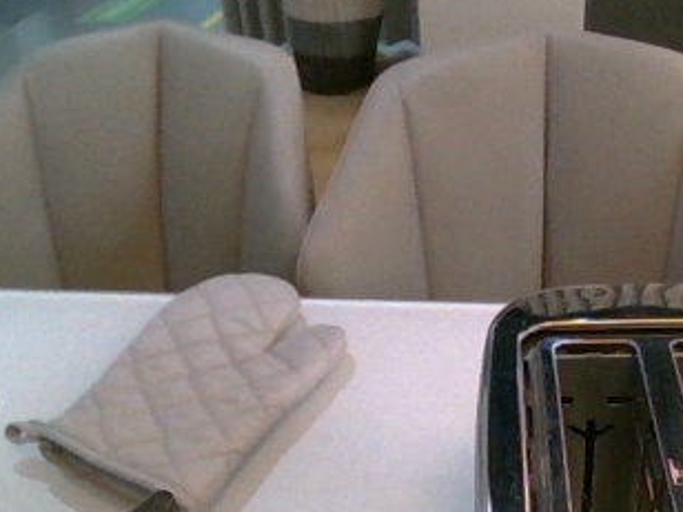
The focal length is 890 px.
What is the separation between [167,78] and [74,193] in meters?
0.17

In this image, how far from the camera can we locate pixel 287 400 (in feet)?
2.13

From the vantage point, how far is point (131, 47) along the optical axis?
1033 millimetres

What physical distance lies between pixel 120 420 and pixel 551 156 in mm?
513

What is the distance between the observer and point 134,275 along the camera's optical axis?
1.09 metres

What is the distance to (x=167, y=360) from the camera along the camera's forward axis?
69.3cm

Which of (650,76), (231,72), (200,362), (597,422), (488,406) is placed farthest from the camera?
(231,72)

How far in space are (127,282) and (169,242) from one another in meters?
0.08

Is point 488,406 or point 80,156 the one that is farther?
point 80,156

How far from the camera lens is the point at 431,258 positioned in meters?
0.93

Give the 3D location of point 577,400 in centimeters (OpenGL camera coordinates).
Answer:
(11.0, -6.7, -40.1)

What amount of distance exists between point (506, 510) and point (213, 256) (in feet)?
2.49

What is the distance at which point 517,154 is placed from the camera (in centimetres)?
91.1

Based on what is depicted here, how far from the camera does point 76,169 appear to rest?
106.3 cm

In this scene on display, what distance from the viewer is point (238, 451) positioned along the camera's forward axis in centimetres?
60.2

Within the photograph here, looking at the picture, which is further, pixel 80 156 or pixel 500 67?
pixel 80 156

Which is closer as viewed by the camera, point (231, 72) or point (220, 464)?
point (220, 464)

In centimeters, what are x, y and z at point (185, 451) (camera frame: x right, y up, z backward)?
(-10.2, -12.9, -59.4)

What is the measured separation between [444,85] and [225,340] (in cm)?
36.0

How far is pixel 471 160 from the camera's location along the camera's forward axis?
2.983 ft

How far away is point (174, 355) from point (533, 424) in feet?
1.34

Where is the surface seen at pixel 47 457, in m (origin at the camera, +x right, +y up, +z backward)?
(-0.203, -0.142, -0.640)

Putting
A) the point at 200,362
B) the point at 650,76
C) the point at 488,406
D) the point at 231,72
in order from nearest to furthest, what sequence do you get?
the point at 488,406, the point at 200,362, the point at 650,76, the point at 231,72
